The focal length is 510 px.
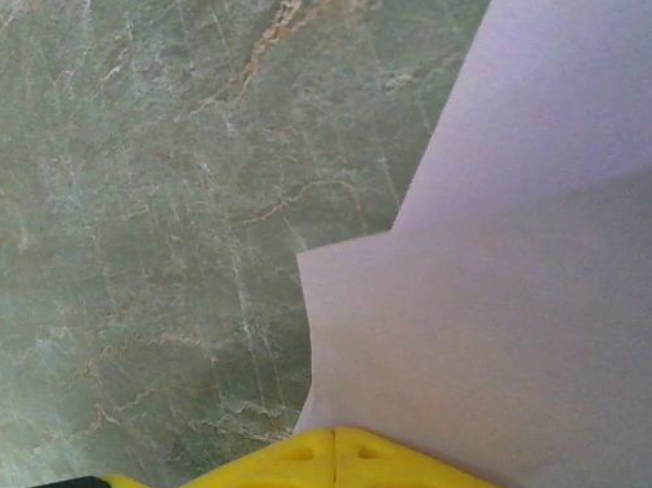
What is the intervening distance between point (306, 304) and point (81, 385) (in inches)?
4.50

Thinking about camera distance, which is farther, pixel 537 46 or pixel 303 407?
pixel 303 407

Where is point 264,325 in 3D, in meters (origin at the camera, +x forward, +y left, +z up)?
(0.102, 0.012, -0.017)

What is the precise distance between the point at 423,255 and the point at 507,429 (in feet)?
0.09

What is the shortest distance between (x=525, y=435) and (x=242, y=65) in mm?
78

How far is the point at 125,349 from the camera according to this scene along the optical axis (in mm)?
143

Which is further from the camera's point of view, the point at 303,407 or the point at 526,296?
the point at 303,407

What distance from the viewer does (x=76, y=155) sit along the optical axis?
5.61 inches

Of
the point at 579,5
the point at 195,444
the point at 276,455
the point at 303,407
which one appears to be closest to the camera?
the point at 579,5

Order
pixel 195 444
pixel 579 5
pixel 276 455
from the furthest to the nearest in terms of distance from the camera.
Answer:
1. pixel 195 444
2. pixel 276 455
3. pixel 579 5

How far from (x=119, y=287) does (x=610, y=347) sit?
121 mm

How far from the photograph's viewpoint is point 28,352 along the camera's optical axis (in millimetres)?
195

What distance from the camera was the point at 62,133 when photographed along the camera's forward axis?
0.479ft

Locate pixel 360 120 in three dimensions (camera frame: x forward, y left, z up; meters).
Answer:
(0.080, -0.005, 0.019)

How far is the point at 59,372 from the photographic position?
178 millimetres

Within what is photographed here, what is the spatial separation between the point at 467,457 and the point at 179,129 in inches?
3.37

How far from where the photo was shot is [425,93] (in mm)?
72

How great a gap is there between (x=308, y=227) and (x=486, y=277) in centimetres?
3.4

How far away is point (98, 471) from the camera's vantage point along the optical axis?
0.565ft

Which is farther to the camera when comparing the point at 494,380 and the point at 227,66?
the point at 227,66

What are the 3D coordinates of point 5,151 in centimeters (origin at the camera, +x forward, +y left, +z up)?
(17.5, 11.0, 3.2)

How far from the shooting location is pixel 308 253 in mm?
91

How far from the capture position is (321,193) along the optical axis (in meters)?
0.09
